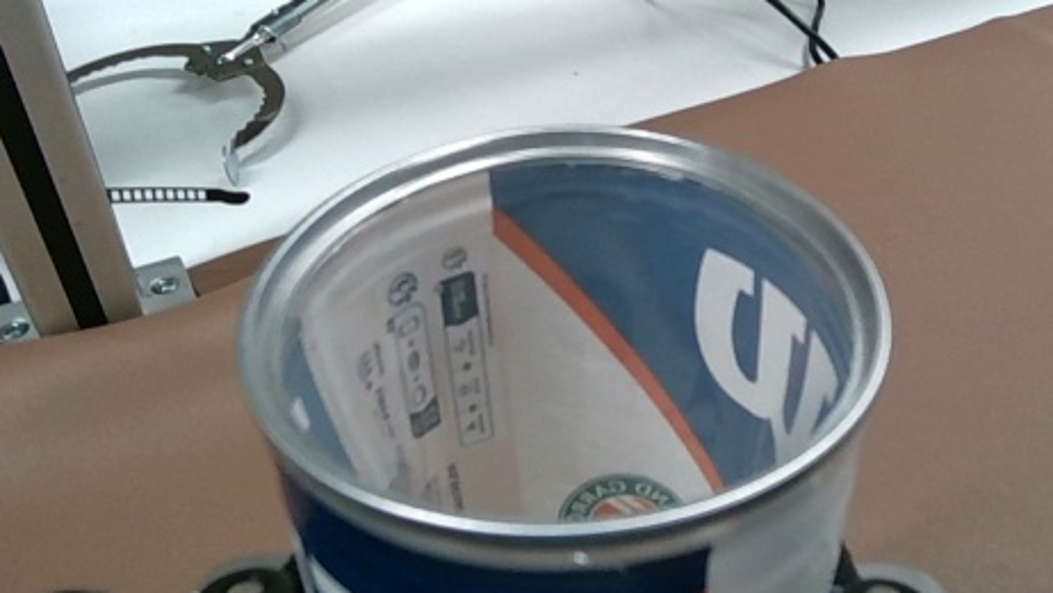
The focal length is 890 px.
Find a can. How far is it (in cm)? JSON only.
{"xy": [561, 370], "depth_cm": 15.9}
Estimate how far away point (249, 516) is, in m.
0.306
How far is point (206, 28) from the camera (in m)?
0.619
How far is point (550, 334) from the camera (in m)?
0.156
